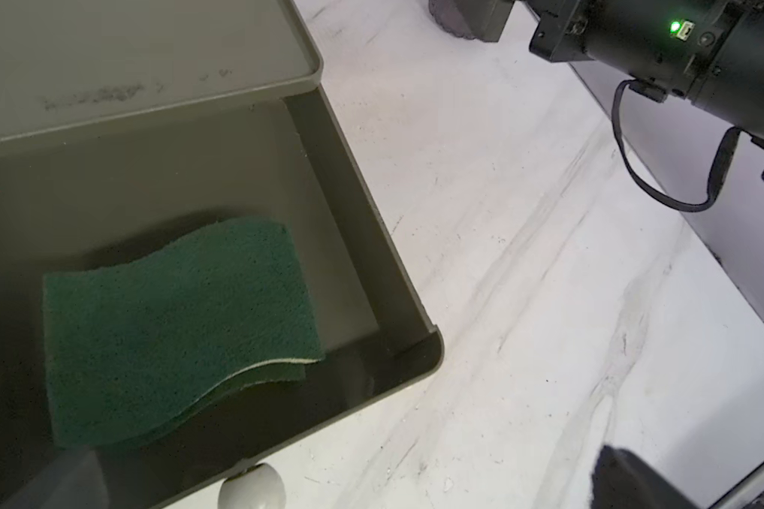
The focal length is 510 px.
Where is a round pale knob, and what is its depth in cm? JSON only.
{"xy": [253, 493], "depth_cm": 20.8}
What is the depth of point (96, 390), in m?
0.201
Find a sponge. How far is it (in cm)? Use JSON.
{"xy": [188, 324], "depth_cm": 22.0}
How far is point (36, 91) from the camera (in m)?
0.241
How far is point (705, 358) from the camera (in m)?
0.502
